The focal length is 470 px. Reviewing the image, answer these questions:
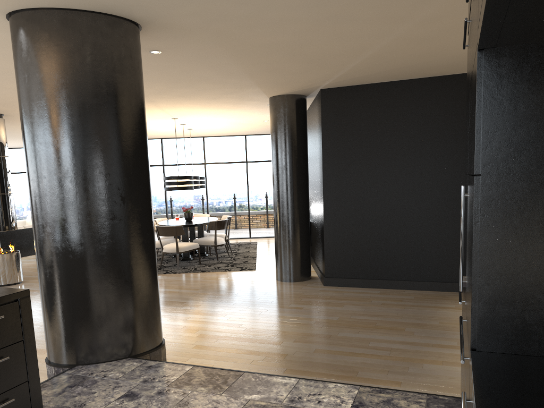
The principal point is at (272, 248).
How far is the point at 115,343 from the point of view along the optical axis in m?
3.56

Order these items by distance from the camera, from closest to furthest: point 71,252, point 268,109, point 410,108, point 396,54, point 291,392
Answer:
point 291,392, point 71,252, point 396,54, point 410,108, point 268,109

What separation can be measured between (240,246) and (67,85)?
7895 mm

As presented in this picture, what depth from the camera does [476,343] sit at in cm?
134

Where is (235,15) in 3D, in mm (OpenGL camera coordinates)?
(-270, 1708, -3433)

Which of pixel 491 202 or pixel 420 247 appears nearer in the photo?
pixel 491 202

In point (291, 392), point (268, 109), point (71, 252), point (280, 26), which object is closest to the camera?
point (291, 392)

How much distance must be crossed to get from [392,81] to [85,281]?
4.58 metres

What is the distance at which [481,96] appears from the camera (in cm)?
124

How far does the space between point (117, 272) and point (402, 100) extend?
14.1 feet

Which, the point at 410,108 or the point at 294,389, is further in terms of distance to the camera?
the point at 410,108

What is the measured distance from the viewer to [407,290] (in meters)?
6.31

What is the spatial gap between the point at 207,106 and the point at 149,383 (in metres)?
5.37

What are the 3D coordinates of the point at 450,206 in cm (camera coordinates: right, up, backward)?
(228, 54, -599)

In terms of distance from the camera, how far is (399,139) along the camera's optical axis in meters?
6.09

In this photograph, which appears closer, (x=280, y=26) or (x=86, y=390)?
(x=86, y=390)

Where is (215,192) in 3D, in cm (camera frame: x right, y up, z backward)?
(-150, 150, -1251)

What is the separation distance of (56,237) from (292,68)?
314 cm

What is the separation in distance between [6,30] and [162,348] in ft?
8.96

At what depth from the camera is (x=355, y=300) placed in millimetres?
5895

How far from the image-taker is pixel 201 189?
1249cm

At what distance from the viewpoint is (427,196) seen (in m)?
6.07

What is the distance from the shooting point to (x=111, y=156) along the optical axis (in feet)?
11.2
